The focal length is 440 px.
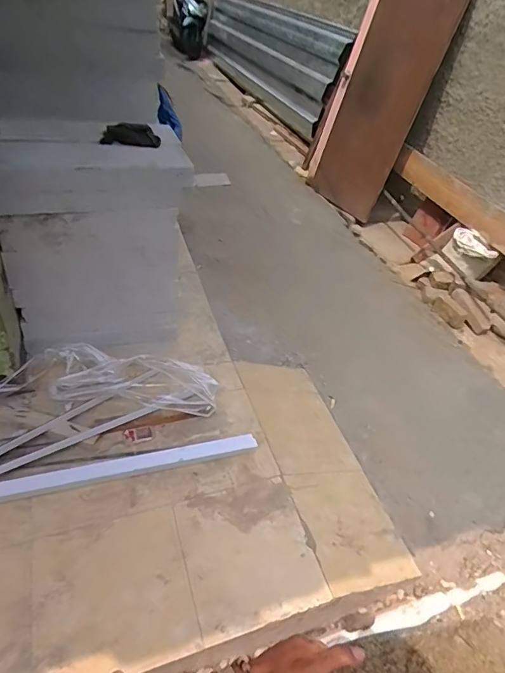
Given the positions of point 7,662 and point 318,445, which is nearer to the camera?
point 7,662

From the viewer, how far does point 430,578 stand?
56.94 inches

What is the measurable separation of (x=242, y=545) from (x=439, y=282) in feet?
6.516

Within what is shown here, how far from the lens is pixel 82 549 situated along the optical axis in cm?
119.5

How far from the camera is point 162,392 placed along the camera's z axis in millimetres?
1568

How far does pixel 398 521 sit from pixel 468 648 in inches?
47.12

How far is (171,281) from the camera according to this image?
68.47 inches

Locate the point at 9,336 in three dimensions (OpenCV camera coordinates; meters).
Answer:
(-0.747, -0.001, 1.347)

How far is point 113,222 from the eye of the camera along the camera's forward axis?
1.491m

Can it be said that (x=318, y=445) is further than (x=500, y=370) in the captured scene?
No

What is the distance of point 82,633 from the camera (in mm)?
1070

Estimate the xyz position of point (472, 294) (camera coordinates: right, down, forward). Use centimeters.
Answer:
(126.4, -24.2, 251.4)

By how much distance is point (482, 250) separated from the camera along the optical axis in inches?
101.78

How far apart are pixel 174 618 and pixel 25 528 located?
0.465 meters

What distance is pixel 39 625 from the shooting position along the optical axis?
3.506ft

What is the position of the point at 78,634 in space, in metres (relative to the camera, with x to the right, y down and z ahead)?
(-0.424, 0.725, 1.067)

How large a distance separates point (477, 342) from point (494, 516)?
1050 mm

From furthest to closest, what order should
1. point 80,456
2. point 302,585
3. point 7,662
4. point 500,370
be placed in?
point 500,370
point 80,456
point 302,585
point 7,662

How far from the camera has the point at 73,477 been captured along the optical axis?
1.302 meters

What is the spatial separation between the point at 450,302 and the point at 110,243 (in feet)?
6.182

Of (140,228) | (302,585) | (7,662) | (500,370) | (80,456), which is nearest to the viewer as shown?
(7,662)

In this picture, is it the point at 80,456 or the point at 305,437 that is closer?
the point at 80,456

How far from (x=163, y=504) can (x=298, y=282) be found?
55.40 inches
